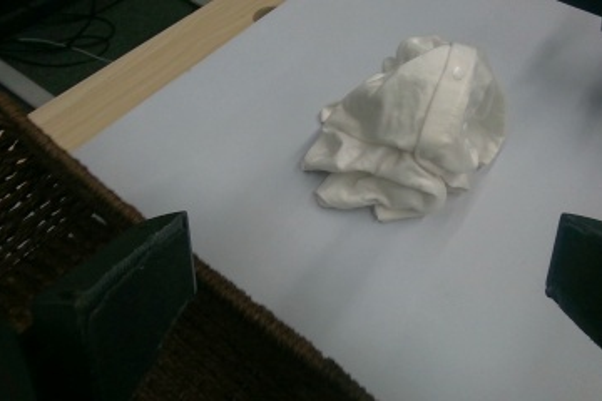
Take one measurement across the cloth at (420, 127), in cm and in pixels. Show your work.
Real span ≈ 16.0 cm
Edges: (327, 207), (489, 69)
Span in the image = √((489 − 327)² + (207 − 69)²) = 213 px
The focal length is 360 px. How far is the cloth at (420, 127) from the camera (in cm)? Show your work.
Distance from the camera = focal length × real span / span in the image = 360 × 16.0 / 213 = 27.0 cm
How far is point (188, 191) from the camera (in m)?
0.322
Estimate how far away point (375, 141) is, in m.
0.272
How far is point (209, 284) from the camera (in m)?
0.150
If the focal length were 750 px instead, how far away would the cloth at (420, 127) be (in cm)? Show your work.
Distance from the camera = focal length × real span / span in the image = 750 × 16.0 / 213 = 56.3 cm
